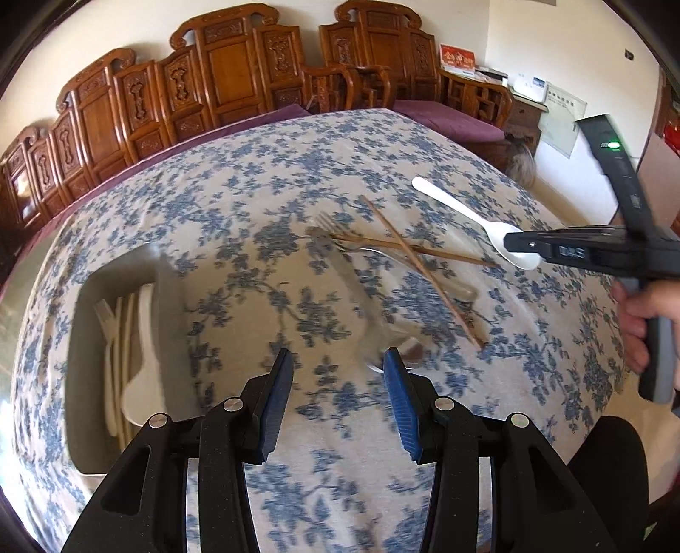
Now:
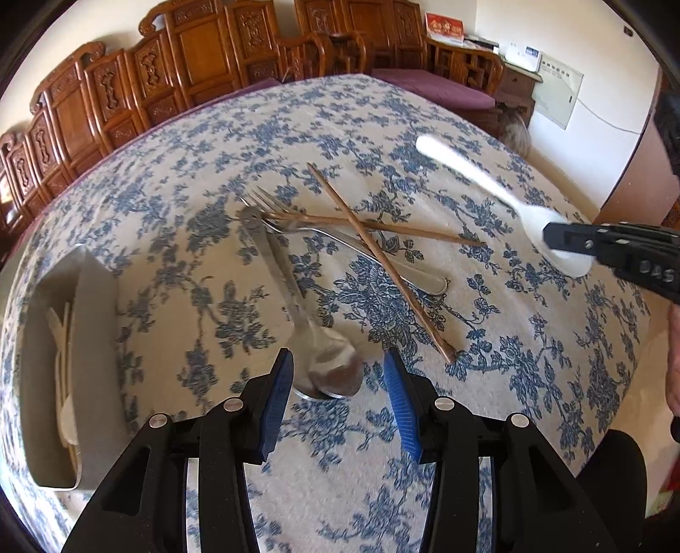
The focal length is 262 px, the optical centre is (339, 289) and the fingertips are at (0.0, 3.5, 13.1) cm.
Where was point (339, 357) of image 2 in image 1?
[402, 346]
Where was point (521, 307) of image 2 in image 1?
[528, 312]
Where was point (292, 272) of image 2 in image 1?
[359, 282]
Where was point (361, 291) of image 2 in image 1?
[414, 298]
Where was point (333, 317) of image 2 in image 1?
[394, 316]
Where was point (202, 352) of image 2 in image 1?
[285, 343]
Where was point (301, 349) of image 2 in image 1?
[373, 339]
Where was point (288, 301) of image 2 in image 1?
[360, 304]
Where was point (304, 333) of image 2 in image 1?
[375, 327]
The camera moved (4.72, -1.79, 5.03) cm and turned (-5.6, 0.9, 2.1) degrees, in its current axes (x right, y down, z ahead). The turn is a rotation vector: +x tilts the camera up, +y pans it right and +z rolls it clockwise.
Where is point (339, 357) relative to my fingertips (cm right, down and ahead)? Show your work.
In image 1: (402, 346)
Lens distortion: too large to triangulate
Estimated depth ≈ 13.8 cm
Right of the camera = (x - centre x) * depth / focal length = (339 - 339) * 13.8 / 262 = 0.0 cm
Down from the camera = (y - centre y) * depth / focal length = (357 - 289) * 13.8 / 262 = 3.6 cm
From the fingertips = (right, down, depth) - fingertips = (0.0, 3.6, 13.8) - (0.0, 3.5, 13.1) = (0.0, 0.1, 0.7) cm
Would the fingertips close on that exact spot? maybe
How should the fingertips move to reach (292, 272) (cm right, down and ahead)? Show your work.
In image 1: (359, 282)
Lens distortion: small
Without the rotation = (359, 282) rotated by (5.6, -0.9, -2.1) degrees = (354, 256)
Disparity in x = 354 - 292 = 62 px
Pixels from centre = 354 - 339 = 15 px
Depth = (focal length * move right - pixels from centre * move ahead) / disparity = (262 * 4.72 - 15 * 5.03) / 62 = (1236.64 - 75.45) / 62 = 1161.19 / 62 = 18.7 cm
Right of the camera = (x - centre x) * depth / focal length = (292 - 339) * 18.7 / 262 = -3.4 cm
Down from the camera = (y - centre y) * depth / focal length = (272 - 289) * 18.7 / 262 = -1.2 cm
From the fingertips = (right, down, depth) - fingertips = (-3.4, -1.2, 18.7) - (0.0, 3.5, 13.1) = (-3.4, -4.7, 5.6) cm
Would the fingertips close on that exact spot? no
